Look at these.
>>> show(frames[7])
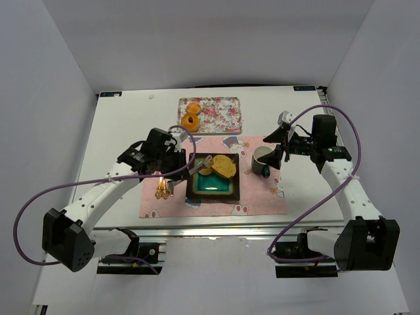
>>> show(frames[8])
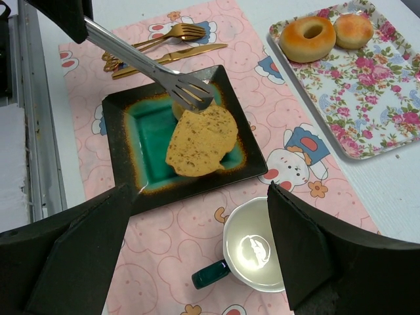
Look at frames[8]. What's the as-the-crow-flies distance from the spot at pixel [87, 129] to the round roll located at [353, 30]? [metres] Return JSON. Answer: {"estimate_m": 0.472}
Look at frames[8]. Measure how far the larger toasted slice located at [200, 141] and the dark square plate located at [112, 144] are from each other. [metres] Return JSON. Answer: {"estimate_m": 0.135}
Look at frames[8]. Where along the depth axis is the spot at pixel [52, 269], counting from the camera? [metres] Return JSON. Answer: {"estimate_m": 0.073}
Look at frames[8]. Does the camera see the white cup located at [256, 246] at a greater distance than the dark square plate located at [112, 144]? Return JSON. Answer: {"estimate": false}
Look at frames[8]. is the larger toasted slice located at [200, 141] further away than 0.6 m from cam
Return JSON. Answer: {"estimate": false}
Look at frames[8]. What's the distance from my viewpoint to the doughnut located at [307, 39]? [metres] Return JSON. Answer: {"estimate_m": 0.423}
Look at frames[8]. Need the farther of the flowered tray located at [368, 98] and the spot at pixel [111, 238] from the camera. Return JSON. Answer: {"estimate": "flowered tray located at [368, 98]"}
